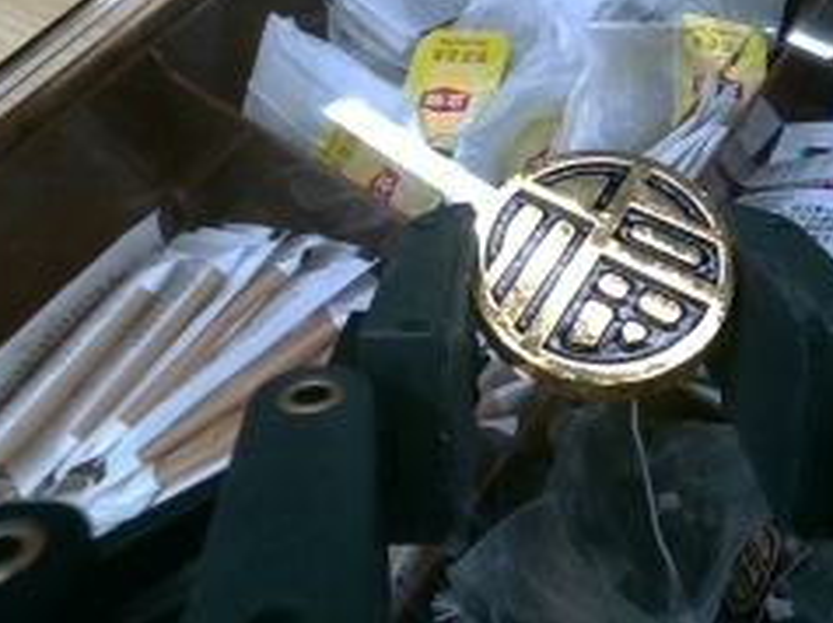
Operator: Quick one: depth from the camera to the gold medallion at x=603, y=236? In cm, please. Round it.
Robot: roughly 9 centimetres
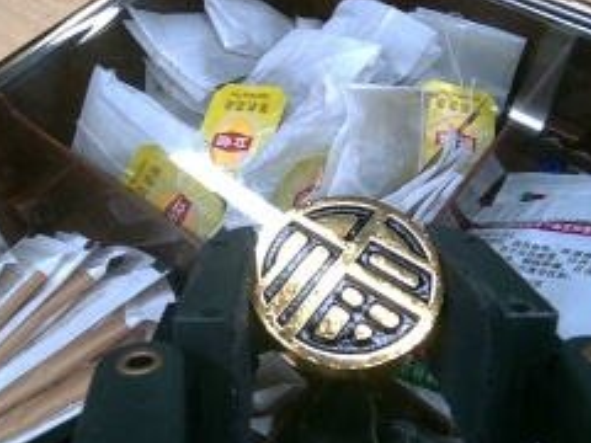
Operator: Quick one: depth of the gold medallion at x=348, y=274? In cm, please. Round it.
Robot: roughly 9 centimetres
